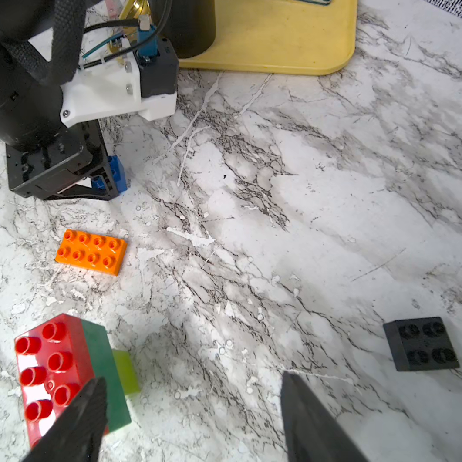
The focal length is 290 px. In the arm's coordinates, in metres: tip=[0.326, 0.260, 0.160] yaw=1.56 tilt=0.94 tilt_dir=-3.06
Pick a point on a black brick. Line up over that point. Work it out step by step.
Black brick: pixel (421, 343)
Going straight down, the gripper lands at: (216, 392)
Offset right in the image ≈ 0.146 m
Offset up in the image ≈ 0.029 m
Image right, in the arm's axes = (cos(yaw), sin(yaw)) = (cos(1.56), sin(1.56)) = (0.011, 1.000)
Image up, in the arm's axes = (-sin(yaw), cos(yaw)) = (-1.000, 0.011)
Move = offset right × image right + offset up × image up = 0.146 × (0.011, 1.000) + 0.029 × (-1.000, 0.011) = (-0.027, 0.146) m
New position = tip + move = (0.326, 0.260) + (-0.027, 0.146) = (0.299, 0.406) m
Length of the move = √((-0.027)² + 0.146²) = 0.148 m
Lined up before the move (within 0.02 m)? 0.148 ≥ 0.02, so no
